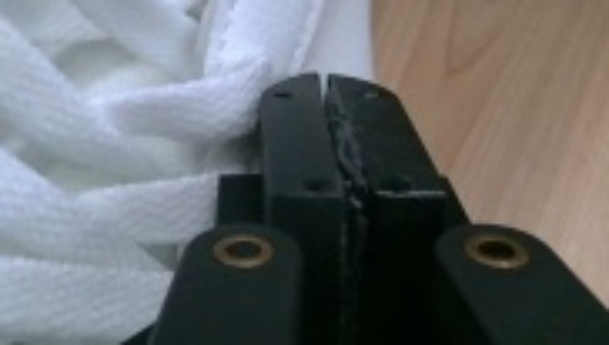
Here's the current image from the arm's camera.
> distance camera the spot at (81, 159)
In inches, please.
The camera sees the spot at (81, 159) at a depth of 3.9 inches.
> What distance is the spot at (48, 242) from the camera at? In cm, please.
The depth of the spot at (48, 242) is 9.6 centimetres.
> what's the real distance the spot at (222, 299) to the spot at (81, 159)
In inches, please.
The vector from the spot at (222, 299) to the spot at (81, 159) has a length of 1.7 inches.
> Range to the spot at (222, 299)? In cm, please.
Measured from the camera, the spot at (222, 299) is 6.4 centimetres away.
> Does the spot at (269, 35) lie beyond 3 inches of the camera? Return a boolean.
true
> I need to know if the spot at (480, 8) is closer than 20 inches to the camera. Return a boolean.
true
